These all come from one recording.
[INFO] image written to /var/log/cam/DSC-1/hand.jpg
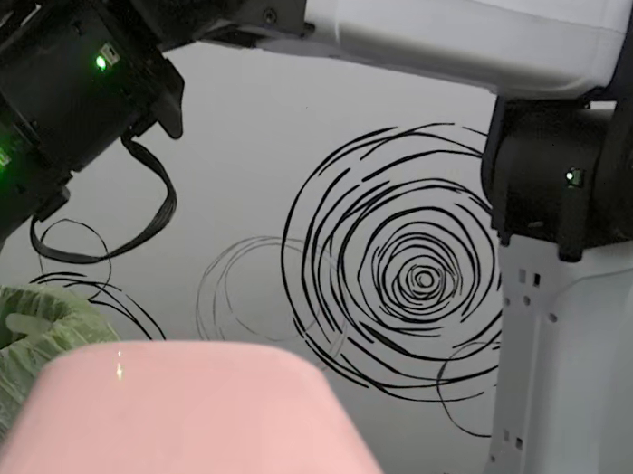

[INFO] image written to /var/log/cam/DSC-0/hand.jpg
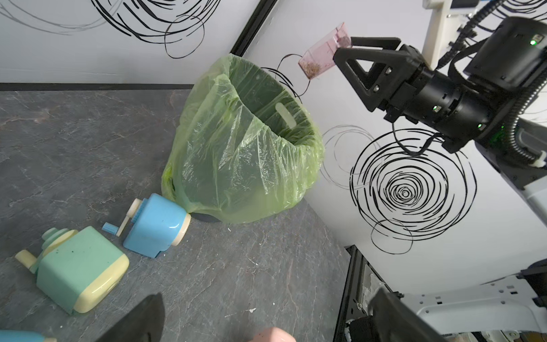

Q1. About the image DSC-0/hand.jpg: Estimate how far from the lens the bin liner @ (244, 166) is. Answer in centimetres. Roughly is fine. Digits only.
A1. 29

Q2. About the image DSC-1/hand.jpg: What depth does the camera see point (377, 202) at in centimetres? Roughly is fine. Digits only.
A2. 77

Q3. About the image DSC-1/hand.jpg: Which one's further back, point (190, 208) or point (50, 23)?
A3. point (190, 208)

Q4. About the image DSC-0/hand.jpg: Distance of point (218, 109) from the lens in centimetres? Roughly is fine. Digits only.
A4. 29

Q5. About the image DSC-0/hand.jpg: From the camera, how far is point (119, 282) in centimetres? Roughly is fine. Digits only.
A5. 30

